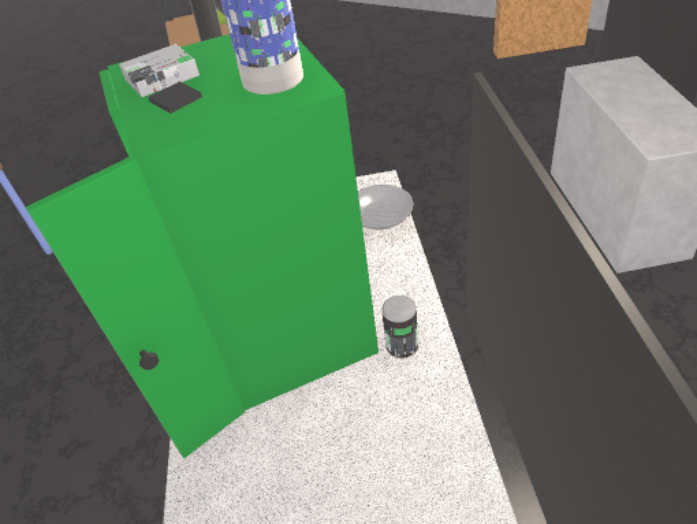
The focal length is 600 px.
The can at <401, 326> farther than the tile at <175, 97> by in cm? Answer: about 29.6 cm
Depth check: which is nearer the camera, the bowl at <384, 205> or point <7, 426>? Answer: the bowl at <384, 205>
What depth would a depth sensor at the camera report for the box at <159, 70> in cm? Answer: about 85.0 cm
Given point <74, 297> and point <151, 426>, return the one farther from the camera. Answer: point <74, 297>
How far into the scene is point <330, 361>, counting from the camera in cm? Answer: about 117.0 cm
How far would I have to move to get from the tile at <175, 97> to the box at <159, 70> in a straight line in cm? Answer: about 5.9 cm
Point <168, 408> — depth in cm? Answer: about 100.8 cm
